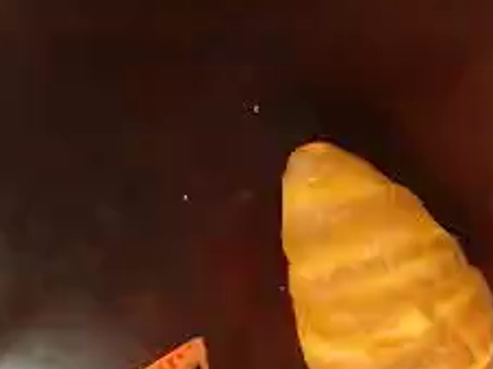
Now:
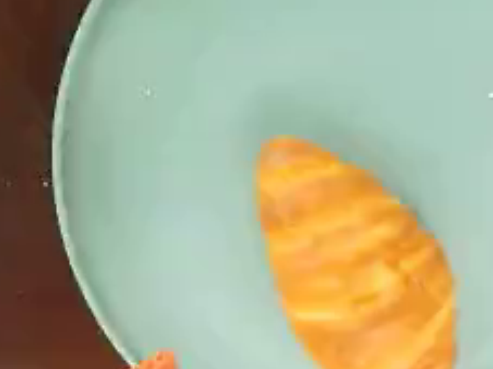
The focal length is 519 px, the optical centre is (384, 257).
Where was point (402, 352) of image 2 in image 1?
moved
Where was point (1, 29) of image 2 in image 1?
out of view
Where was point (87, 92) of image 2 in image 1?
out of view
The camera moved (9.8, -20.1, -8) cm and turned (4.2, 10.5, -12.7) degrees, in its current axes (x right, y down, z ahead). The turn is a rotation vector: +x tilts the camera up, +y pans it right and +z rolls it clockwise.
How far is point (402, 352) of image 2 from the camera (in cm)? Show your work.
Same point in image 1: it moved, so can't triangulate
Estimated depth ≈ 20.3 cm
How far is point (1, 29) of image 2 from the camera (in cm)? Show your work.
Same point in image 1: out of view, so can't triangulate
Estimated depth ≈ 19.5 cm
